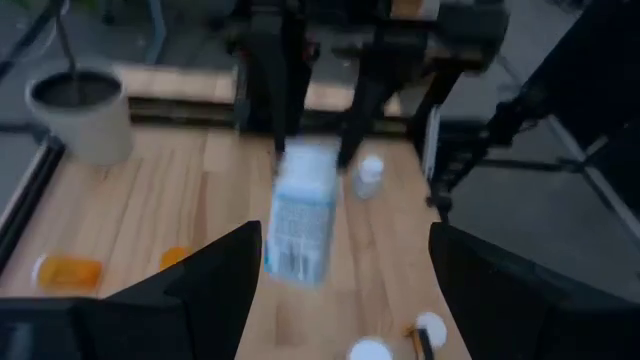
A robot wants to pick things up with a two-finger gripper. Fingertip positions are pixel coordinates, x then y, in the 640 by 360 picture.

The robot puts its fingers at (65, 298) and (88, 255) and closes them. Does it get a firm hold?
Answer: Yes

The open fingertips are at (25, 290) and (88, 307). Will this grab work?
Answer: No

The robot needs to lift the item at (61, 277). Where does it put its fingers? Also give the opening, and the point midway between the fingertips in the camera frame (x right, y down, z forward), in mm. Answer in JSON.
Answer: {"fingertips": [[65, 294], [81, 256]], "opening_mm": 58, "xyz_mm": [-362, 133, 466]}

